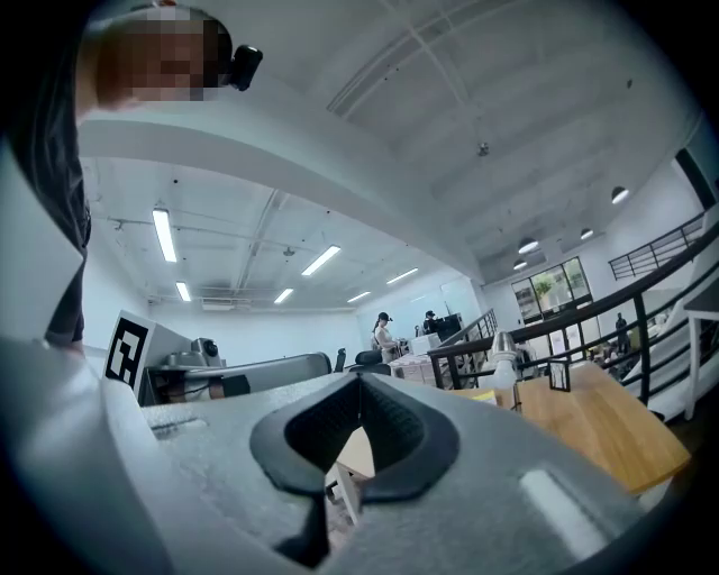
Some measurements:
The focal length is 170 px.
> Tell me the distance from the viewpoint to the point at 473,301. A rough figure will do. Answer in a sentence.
The point at 473,301 sits 15 feet from the camera.
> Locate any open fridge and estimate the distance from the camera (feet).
I don't see the open fridge anywhere in the frame.
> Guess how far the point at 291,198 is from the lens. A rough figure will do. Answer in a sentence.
The photo places the point at 291,198 at a depth of 8 feet.
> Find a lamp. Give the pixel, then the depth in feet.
504,358, 1 foot
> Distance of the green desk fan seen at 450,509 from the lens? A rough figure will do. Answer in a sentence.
I can't tell, because I don't see any green desk fan.
